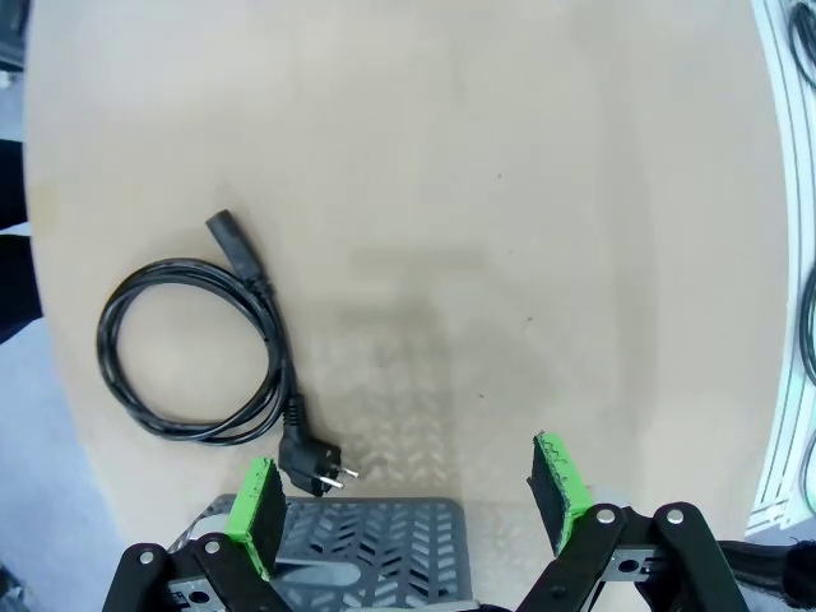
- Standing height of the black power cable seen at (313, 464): 0.03 meters
